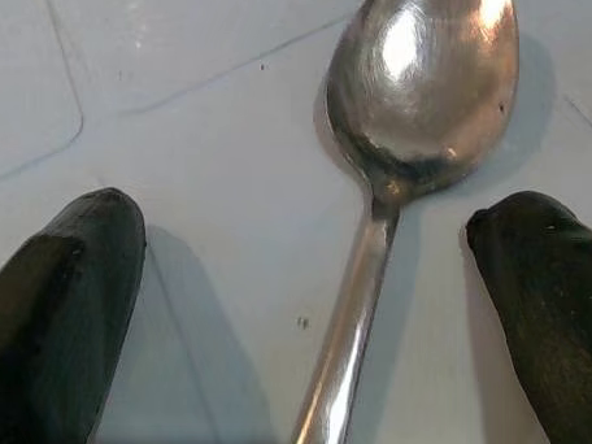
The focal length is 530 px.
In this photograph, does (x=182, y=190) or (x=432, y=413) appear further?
(x=182, y=190)

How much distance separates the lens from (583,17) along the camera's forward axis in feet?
0.46

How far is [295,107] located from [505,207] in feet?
0.18

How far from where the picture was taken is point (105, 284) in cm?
7.8

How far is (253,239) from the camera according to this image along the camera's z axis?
0.11m

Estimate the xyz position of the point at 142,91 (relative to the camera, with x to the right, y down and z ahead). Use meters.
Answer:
(-0.039, -0.033, 0.128)

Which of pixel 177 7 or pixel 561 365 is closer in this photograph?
pixel 561 365

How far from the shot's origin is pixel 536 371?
0.08 metres

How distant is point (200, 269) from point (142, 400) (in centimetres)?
2.6

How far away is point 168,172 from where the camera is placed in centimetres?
11.7

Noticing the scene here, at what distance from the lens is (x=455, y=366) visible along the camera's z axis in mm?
97

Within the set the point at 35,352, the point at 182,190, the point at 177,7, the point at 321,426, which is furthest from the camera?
the point at 177,7

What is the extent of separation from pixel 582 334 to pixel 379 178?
0.152 ft

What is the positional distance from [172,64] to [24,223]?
0.177 ft

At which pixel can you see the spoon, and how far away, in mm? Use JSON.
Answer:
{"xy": [413, 78], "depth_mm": 107}

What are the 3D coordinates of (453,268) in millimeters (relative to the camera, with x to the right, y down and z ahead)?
(31, 9, 106)

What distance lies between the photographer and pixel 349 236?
109mm

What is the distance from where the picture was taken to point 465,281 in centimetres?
10.5
